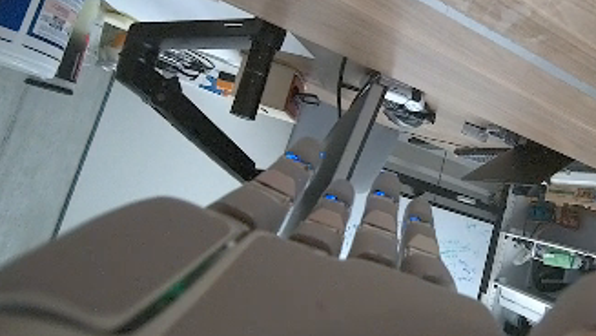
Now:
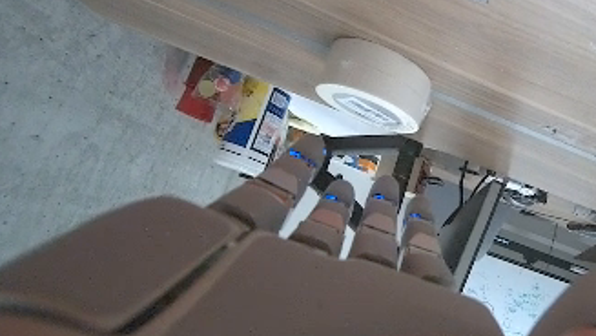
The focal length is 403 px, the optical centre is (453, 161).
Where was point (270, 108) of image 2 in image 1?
out of view
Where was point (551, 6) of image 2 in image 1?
out of view
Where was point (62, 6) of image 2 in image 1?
out of view
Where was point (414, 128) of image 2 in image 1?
out of view
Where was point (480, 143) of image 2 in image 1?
[354, 20]
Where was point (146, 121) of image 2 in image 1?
out of view
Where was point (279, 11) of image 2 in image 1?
out of view
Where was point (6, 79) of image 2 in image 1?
out of view
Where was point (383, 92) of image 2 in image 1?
out of view
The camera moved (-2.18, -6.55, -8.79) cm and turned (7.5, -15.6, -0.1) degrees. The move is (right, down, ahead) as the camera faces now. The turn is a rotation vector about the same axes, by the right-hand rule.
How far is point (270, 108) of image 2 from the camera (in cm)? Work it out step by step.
Same point in image 1: out of view, so can't triangulate
Estimated depth ≈ 93.6 cm
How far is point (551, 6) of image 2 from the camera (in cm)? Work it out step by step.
Same point in image 1: out of view, so can't triangulate
Estimated depth ≈ 25.9 cm
